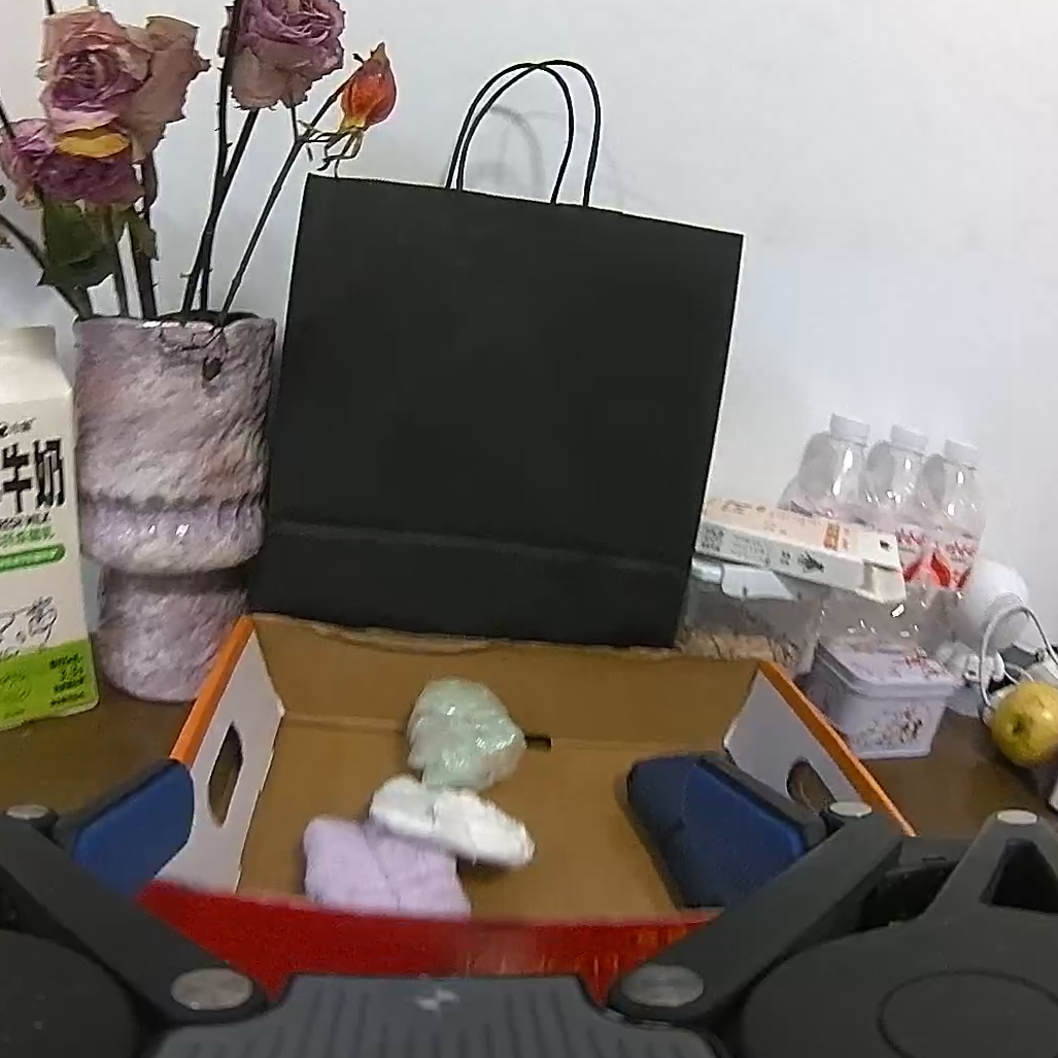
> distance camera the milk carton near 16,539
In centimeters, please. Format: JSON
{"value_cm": 38.4}
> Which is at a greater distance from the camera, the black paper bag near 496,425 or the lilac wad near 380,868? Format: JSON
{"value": "black paper bag"}
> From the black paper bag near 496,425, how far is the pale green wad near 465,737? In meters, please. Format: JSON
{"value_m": 0.170}
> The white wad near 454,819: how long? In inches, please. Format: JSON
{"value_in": 3.0}
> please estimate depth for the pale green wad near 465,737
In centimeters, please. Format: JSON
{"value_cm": 39.0}
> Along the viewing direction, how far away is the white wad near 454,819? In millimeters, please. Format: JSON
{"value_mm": 310}
